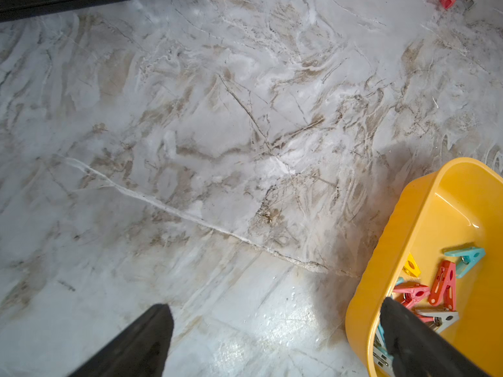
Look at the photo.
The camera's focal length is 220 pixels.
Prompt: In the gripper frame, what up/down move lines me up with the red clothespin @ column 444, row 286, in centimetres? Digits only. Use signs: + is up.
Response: -13

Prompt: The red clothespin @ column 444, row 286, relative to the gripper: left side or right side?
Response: right

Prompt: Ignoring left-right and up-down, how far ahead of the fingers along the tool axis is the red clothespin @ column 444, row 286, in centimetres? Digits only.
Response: 13

